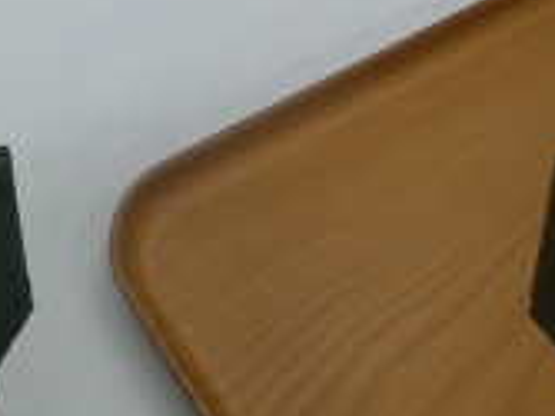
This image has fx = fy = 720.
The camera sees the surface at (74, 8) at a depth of 286 millimetres.
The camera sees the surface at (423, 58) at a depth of 280 millimetres.
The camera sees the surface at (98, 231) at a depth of 233 millimetres.
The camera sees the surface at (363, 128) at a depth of 262 millimetres.
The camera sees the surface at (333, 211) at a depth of 242 millimetres.
